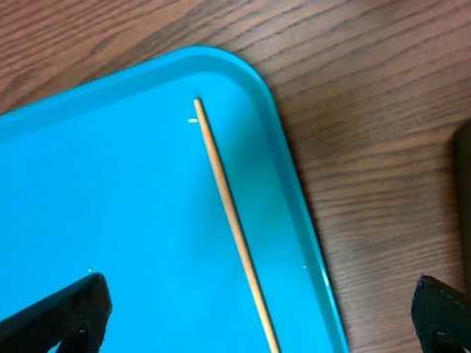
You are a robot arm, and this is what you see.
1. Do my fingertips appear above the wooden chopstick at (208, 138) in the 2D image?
No
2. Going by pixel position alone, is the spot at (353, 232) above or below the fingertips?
Above
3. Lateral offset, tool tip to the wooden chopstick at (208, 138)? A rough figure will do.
Left: 4 cm
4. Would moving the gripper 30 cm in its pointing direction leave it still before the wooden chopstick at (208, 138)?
No
